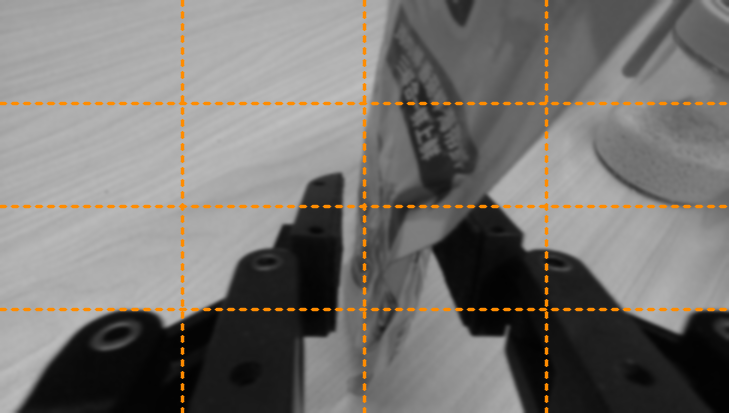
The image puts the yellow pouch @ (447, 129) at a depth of 2.0 in.
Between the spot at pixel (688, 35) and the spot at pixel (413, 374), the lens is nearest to the spot at pixel (413, 374).
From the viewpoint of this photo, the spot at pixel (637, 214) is 8.5 in away.
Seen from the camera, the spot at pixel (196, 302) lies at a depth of 6.3 in.
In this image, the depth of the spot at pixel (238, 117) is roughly 9.3 in.
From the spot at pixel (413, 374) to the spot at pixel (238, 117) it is 7.1 in.
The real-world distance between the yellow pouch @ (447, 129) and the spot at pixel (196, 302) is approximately 5.8 in.
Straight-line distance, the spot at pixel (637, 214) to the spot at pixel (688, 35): 3.8 in.
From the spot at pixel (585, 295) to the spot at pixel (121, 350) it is 3.0 in.
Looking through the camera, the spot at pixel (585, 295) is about 2.6 in away.
